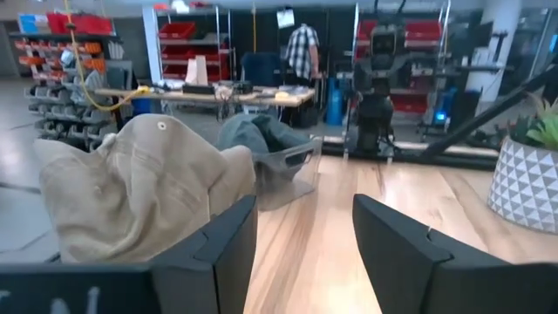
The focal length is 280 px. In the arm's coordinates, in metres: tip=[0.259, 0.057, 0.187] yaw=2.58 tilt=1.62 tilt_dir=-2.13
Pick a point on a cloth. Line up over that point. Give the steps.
Cloth: at (134, 193)
Going straight down, the gripper lands: below the picture
Gap right in the picture ≈ -0.137 m
Gap up in the picture ≈ 0.123 m
Picture right, in the arm's axes = (cos(yaw), sin(yaw)) = (cos(2.58), sin(2.58)) = (-0.846, 0.533)
Picture up, in the arm's axes = (-sin(yaw), cos(yaw)) = (-0.533, -0.846)
Move = gap right * picture right + gap up * picture up = -0.137 * (-0.846, 0.533) + 0.123 * (-0.533, -0.846) = (0.050, -0.177) m
Target = tip + move = (0.259, 0.057) + (0.050, -0.177) = (0.309, -0.120) m
Distance to move = sqrt(0.050^2 + (-0.177)^2) = 0.184 m
Lined up already (within 0.02 m)? 0.184 >= 0.02, so no
